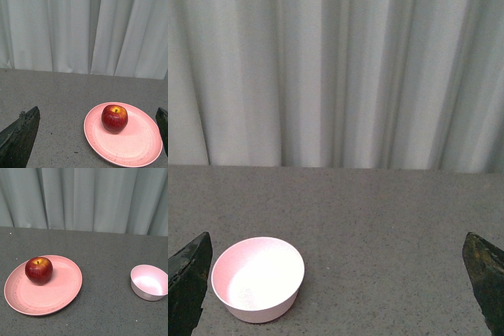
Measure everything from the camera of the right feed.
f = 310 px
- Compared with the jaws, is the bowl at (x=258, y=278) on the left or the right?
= left
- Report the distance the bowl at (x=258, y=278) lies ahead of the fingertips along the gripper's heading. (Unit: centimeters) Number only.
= 23.3
